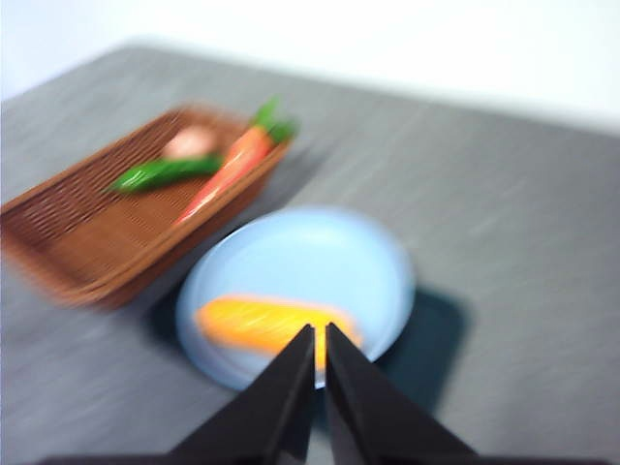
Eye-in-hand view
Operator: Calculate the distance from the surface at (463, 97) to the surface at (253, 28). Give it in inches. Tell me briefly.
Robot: Going straight from the surface at (463, 97) to the surface at (253, 28) covers 15.1 in.
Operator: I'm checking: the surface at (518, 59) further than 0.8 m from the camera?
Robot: no
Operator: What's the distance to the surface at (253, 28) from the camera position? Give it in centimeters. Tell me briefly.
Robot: Seen from the camera, the surface at (253, 28) lies at a depth of 77.3 cm.
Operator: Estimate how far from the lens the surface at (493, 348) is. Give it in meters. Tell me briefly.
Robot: Relative to the camera, the surface at (493, 348) sits at a depth of 0.369 m.
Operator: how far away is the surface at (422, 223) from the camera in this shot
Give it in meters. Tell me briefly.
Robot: The z-distance from the camera to the surface at (422, 223) is 0.489 m.
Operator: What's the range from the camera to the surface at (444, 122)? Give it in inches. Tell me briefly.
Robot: The z-distance from the camera to the surface at (444, 122) is 25.1 in.
